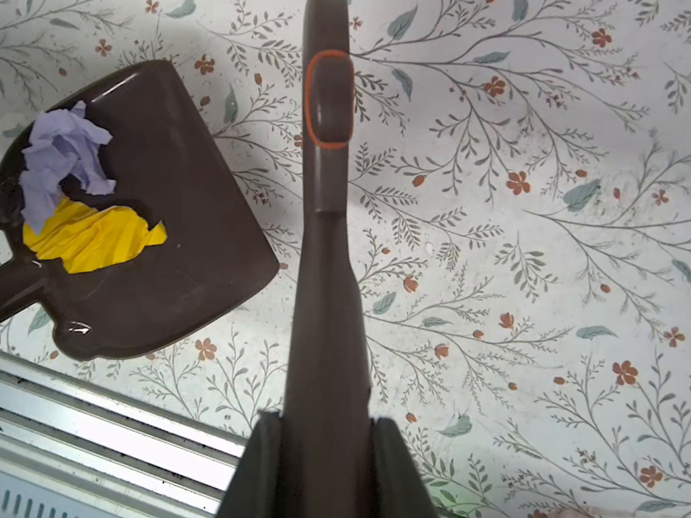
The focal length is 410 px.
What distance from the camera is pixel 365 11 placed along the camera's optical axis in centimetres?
32.3

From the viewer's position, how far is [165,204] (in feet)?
0.845

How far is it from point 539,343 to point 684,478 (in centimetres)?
14.5

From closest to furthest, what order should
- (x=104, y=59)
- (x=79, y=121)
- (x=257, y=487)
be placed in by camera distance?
(x=257, y=487)
(x=79, y=121)
(x=104, y=59)

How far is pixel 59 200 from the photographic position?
247mm

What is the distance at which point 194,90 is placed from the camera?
0.333m

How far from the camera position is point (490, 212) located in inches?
13.24

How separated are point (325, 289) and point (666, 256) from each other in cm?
33.8

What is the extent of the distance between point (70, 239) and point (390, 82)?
258 millimetres

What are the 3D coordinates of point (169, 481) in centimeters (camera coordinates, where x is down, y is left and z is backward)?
(17.6, 15.3, -36.8)

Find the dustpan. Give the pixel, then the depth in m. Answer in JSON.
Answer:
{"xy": [184, 245], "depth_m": 0.263}

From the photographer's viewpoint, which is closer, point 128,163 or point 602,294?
point 128,163

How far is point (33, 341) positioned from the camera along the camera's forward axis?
360 millimetres

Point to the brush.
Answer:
(326, 233)

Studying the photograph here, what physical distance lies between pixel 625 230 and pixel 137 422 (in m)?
0.435

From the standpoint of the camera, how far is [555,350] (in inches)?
13.60

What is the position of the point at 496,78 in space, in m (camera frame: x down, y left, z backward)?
(-0.140, -0.123, -0.326)

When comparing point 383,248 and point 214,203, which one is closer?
point 214,203

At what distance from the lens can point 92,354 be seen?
10.59 inches
